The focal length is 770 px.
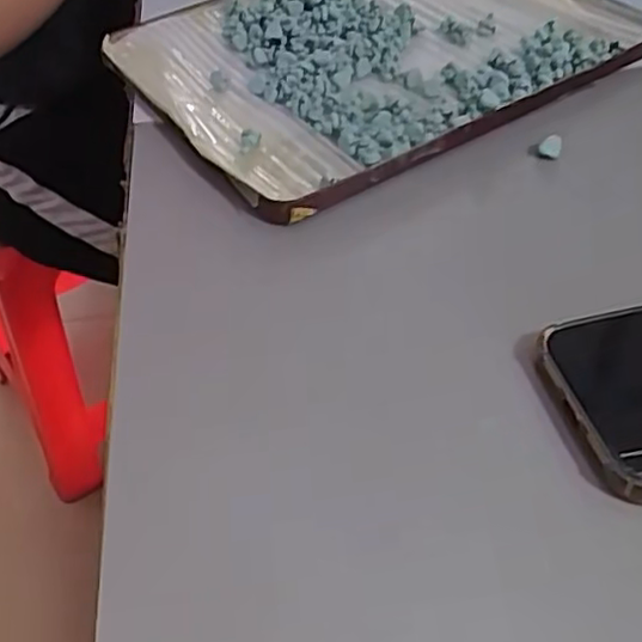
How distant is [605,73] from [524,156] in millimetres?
96

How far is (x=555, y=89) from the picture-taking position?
1.517 ft

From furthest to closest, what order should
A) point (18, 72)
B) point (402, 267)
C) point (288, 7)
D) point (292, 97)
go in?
point (18, 72) > point (288, 7) > point (292, 97) > point (402, 267)

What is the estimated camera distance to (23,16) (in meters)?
0.66

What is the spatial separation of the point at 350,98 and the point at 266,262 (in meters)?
0.12

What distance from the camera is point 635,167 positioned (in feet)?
1.51

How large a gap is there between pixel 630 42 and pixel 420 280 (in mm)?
219

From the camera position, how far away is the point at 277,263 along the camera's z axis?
400 mm

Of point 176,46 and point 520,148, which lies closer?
point 520,148

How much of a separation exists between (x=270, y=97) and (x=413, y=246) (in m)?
0.14

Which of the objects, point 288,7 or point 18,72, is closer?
point 288,7

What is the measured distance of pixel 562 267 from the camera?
0.43 metres

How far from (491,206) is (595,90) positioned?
12.5 centimetres

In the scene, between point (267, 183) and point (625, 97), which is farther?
point (625, 97)

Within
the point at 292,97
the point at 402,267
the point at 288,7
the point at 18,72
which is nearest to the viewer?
the point at 402,267

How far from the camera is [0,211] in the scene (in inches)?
32.82

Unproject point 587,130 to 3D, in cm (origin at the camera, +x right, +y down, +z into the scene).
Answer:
(15.5, -11.1, 46.0)

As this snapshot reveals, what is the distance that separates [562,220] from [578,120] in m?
0.07

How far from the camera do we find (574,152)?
0.45 metres

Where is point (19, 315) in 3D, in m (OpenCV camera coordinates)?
(-0.401, -0.007, 1.000)

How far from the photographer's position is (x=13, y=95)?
2.539 ft

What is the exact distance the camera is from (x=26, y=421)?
4.616 ft

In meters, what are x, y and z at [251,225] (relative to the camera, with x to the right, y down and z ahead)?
(-0.036, -0.049, 0.396)
